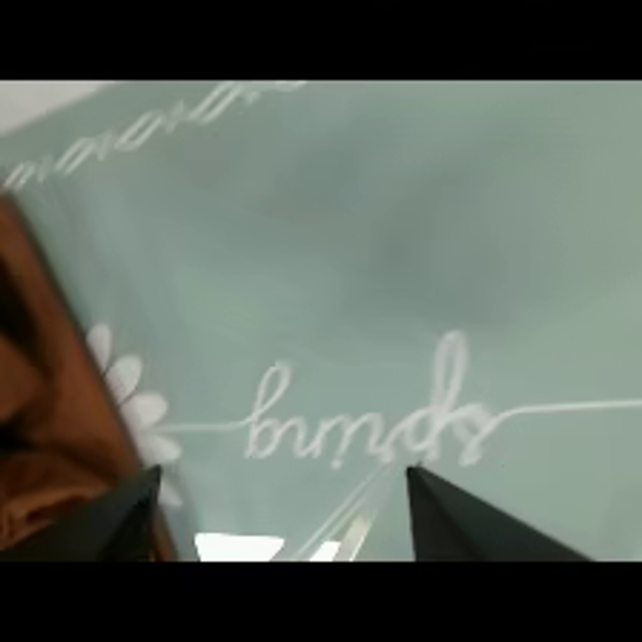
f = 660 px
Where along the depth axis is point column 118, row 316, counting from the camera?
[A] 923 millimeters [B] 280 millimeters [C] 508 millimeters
[B] 280 millimeters
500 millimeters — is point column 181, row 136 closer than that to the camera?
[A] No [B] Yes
[B] Yes
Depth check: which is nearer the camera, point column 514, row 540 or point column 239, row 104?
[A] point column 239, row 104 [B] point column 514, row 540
[B] point column 514, row 540
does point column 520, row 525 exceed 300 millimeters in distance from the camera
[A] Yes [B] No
[B] No
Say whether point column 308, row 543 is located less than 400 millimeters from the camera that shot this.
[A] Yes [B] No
[A] Yes
